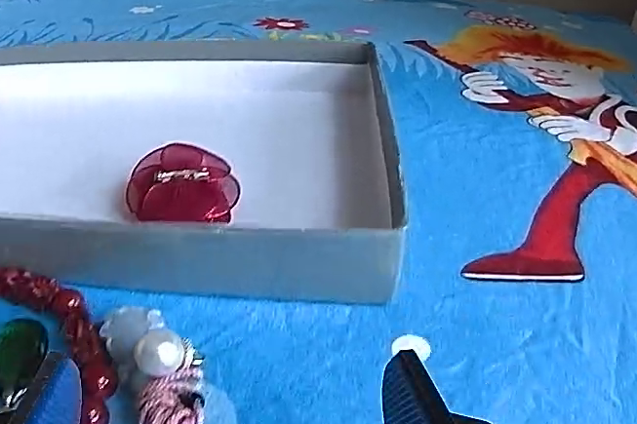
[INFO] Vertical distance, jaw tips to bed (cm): 4
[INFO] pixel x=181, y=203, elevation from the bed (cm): 2
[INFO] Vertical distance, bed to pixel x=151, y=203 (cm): 2
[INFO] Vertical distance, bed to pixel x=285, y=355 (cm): 0
